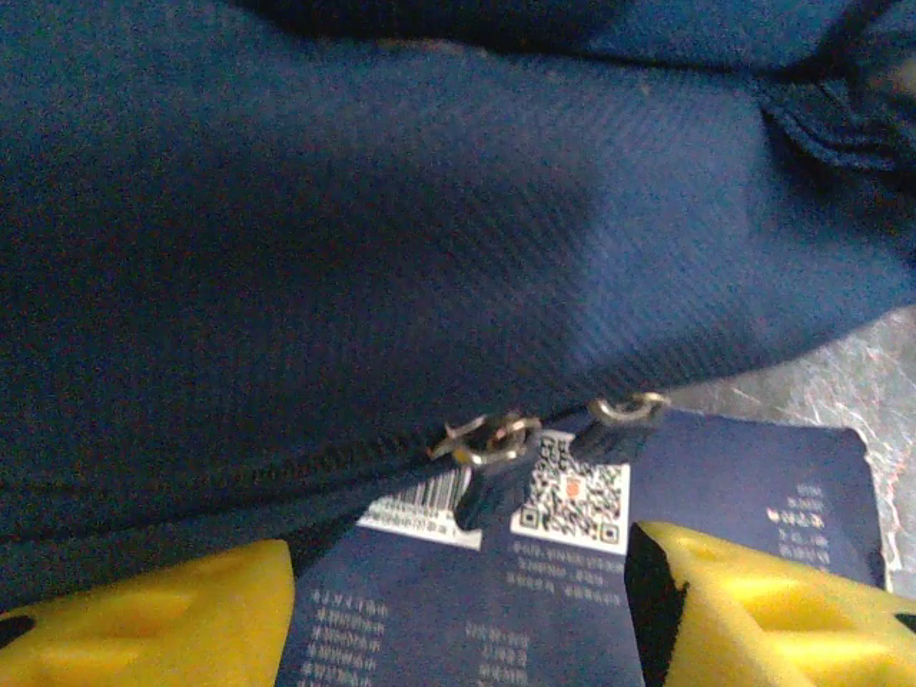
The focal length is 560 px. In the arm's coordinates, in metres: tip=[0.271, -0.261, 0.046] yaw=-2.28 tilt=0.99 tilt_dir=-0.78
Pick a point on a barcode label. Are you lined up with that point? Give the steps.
Barcode label: pixel (418, 511)
Where the gripper would land, going straight down: (447, 577)
Gap right in the image ~ -0.007 m
Gap up in the image ~ 0.013 m
Image right, in the arm's axes = (cos(yaw), sin(yaw)) = (cos(-2.28), sin(-2.28)) = (-0.651, -0.759)
Image up, in the arm's axes = (-sin(yaw), cos(yaw)) = (0.759, -0.651)
Move = gap right * image right + gap up * image up = -0.007 * (-0.651, -0.759) + 0.013 * (0.759, -0.651) = (0.014, -0.003) m
Goal = tip + move = (0.271, -0.261) + (0.014, -0.003) = (0.285, -0.264) m
Distance to move = sqrt(0.014**2 + (-0.003)**2) = 0.014 m
Lined up (within 0.02 m)? 0.014 < 0.02, so yes
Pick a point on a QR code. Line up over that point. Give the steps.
QR code: pixel (577, 507)
Where the gripper would land, going straight down: (447, 577)
Gap right in the image ~ 0.028 m
Gap up in the image ~ 0.015 m
Image right, in the arm's axes = (cos(yaw), sin(yaw)) = (cos(-2.28), sin(-2.28)) = (-0.651, -0.759)
Image up, in the arm's axes = (-sin(yaw), cos(yaw)) = (0.759, -0.651)
Move = gap right * image right + gap up * image up = 0.028 * (-0.651, -0.759) + 0.015 * (0.759, -0.651) = (-0.007, -0.031) m
Goal = tip + move = (0.271, -0.261) + (-0.007, -0.031) = (0.264, -0.292) m
Distance to move = sqrt((-0.007)**2 + (-0.031)**2) = 0.032 m
Lined up already (within 0.02 m)? 0.032 >= 0.02, so no
